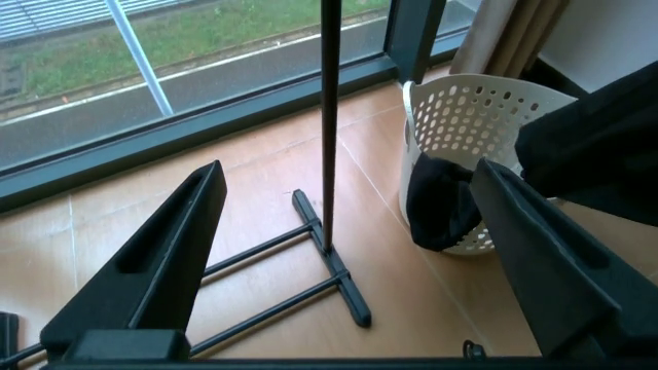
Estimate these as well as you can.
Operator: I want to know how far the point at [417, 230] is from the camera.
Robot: 62.6 cm
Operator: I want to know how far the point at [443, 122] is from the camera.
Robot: 90.8 cm
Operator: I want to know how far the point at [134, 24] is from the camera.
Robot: 80.7 cm
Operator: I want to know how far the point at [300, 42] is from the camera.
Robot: 106.3 cm
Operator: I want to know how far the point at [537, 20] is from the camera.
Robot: 100.2 cm
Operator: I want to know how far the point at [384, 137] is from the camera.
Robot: 110.3 cm
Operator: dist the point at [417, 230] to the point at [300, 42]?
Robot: 73.3 cm
